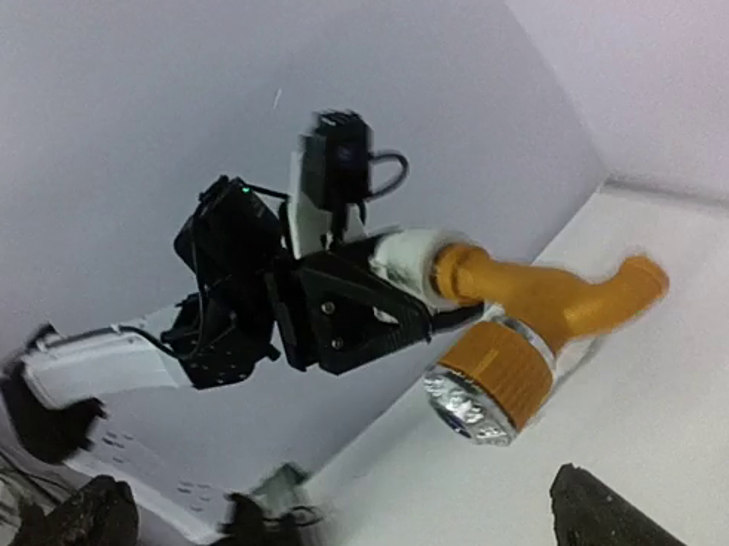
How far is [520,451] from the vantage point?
1.827ft

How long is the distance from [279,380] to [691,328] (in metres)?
0.565

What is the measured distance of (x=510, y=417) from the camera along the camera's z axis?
15.0 centimetres

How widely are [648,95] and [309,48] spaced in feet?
1.546

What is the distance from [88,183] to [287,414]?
451 millimetres

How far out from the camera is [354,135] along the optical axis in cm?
28.1

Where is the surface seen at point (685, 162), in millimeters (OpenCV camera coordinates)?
(467, -155, 633)

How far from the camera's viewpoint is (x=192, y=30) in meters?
0.588

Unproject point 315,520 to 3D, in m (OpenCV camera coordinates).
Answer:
(-0.068, 0.361, 0.687)

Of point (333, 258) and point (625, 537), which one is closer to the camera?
point (625, 537)

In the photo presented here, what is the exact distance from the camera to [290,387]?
760 mm

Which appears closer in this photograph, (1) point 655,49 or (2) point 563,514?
(2) point 563,514

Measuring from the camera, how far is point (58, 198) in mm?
588

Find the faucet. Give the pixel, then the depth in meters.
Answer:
[544, 297], 0.170 meters

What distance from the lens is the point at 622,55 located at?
0.587m

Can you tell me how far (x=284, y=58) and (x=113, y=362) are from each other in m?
0.446

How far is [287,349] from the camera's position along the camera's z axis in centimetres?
29.8

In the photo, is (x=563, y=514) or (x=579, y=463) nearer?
(x=563, y=514)
